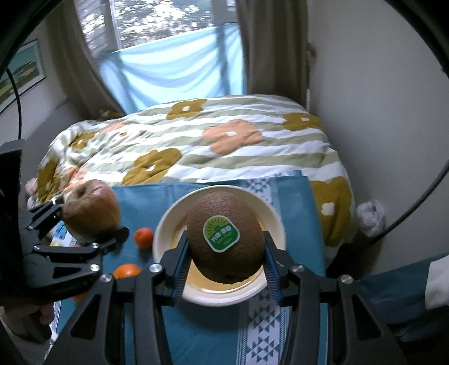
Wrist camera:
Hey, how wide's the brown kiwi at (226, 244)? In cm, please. Roughly 4.5 cm
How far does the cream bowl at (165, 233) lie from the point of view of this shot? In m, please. Roughly 0.270 m
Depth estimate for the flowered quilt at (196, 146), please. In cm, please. Roughly 76.2 cm
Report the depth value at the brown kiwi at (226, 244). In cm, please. Roughly 9.2 cm
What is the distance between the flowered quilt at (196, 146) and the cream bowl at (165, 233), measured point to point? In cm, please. Roughly 56.5 cm
